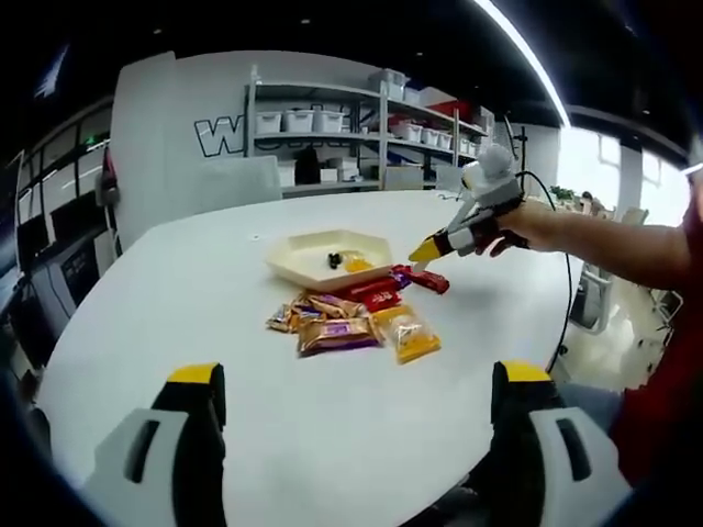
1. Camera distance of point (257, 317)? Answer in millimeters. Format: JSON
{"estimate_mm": 267}
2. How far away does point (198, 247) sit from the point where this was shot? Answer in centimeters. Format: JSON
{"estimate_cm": 50.4}
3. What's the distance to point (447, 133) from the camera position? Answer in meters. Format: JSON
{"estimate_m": 3.262}
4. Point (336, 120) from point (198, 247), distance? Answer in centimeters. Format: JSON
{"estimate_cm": 221.9}
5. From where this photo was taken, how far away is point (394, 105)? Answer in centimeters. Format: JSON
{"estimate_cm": 245.7}
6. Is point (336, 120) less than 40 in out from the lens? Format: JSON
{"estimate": false}
